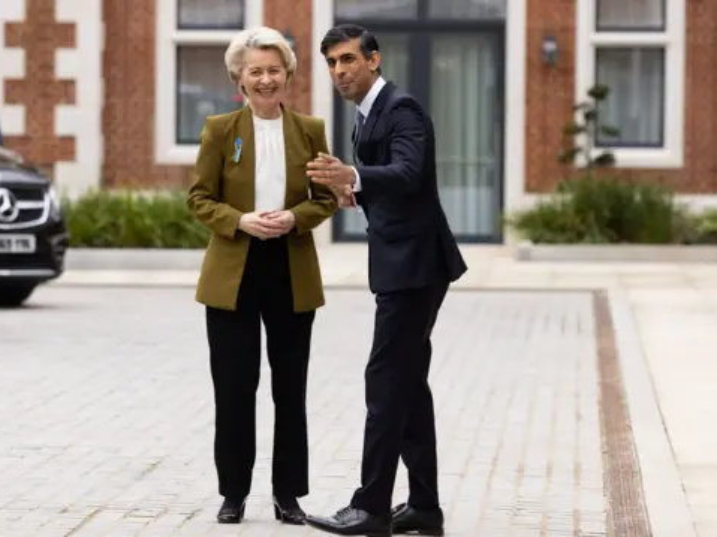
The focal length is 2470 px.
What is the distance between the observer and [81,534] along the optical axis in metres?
8.26

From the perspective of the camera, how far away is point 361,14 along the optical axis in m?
28.5

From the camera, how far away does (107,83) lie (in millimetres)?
28665

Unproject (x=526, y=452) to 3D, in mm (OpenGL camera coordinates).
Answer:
(722, -793, -10647)

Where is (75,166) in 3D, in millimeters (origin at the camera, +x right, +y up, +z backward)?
(-3263, 1174, -28459)

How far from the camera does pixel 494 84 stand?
29.0 meters

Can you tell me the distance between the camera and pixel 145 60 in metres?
28.6

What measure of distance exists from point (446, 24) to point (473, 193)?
200 centimetres

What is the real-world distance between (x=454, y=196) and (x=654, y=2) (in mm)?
3230

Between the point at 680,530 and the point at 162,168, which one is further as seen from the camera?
the point at 162,168

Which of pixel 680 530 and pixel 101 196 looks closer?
pixel 680 530

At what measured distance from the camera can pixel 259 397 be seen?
42.5 feet

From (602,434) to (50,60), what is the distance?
17905 millimetres

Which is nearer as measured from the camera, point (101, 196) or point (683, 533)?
point (683, 533)

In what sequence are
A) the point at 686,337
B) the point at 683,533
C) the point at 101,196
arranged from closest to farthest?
the point at 683,533 → the point at 686,337 → the point at 101,196

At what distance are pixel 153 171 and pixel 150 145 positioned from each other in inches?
11.7

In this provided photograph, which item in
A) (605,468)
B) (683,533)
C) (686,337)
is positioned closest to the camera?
(683,533)

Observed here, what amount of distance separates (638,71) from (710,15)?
41.2 inches

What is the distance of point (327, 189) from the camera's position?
848 cm

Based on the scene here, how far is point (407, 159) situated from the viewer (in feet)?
25.8

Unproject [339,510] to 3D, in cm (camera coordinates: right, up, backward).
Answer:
(-7, -83, -850)

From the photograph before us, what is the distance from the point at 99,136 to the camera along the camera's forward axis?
28.5 m

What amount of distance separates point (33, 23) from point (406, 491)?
1958 centimetres
